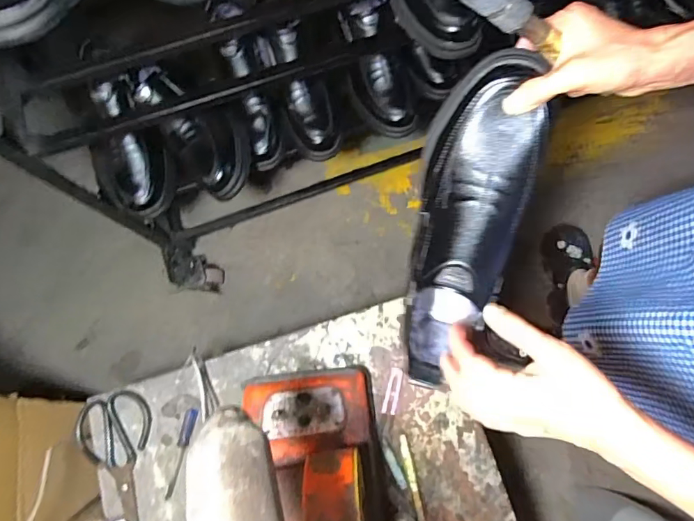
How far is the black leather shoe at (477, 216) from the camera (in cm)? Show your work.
Edge pixels: (514, 48), (419, 384)
Actual span parallel to the image plane ≈ 31.9 cm
Span in the image = √((514 − 419)² + (384 − 48)²) = 349 px
Focal length ≈ 460 px
Distance = focal length × actual span / span in the image = 460 × 31.9 / 349 = 42.0 cm
